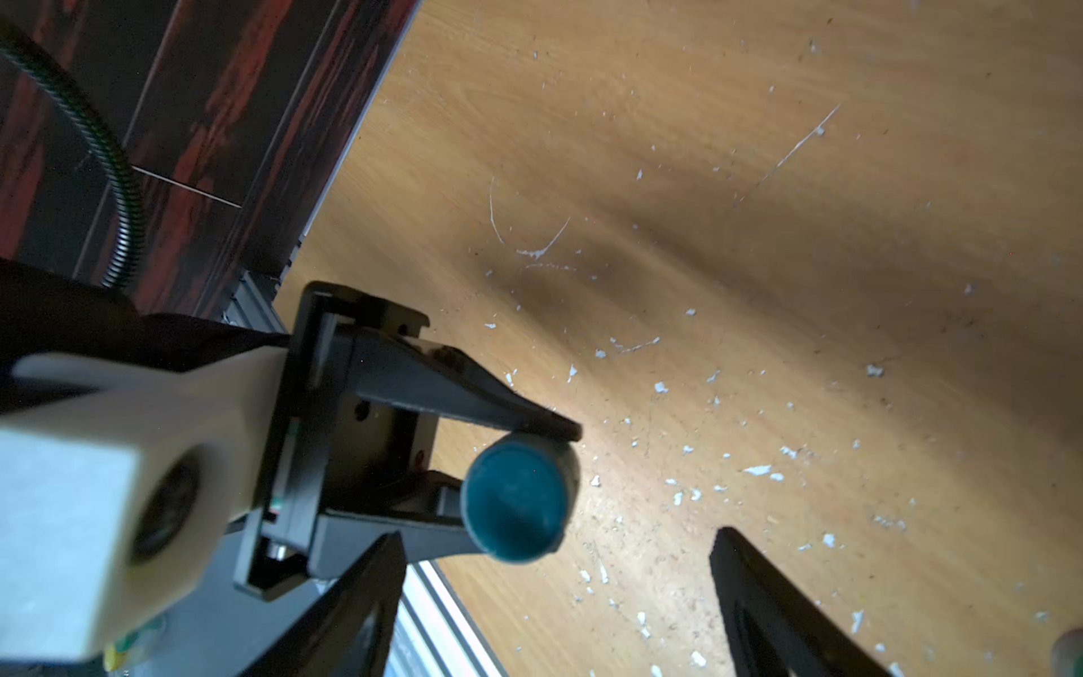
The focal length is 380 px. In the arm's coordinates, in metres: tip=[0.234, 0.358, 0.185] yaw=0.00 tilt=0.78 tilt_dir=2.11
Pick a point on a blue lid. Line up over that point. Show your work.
Blue lid: pixel (516, 506)
Spot straight below the gripper: (562, 543)
Error right in the picture ≈ -0.012 m
Error up in the picture ≈ 0.008 m
Picture right, in the arm's axes = (cos(yaw), sin(yaw)) = (cos(0.00), sin(0.00)) = (1.000, 0.000)
Picture up, in the arm's axes = (-sin(yaw), cos(yaw)) = (0.000, 1.000)
Move = error right × picture right + error up × picture up = -0.012 × (1.000, 0.000) + 0.008 × (0.000, 1.000) = (-0.012, 0.008) m
Target = tip + move = (0.234, 0.358) + (-0.012, 0.008) = (0.222, 0.366) m
Length of the move = √((-0.012)² + 0.008²) = 0.014 m
Lined up before the move (within 0.02 m)? 0.014 < 0.02, so yes
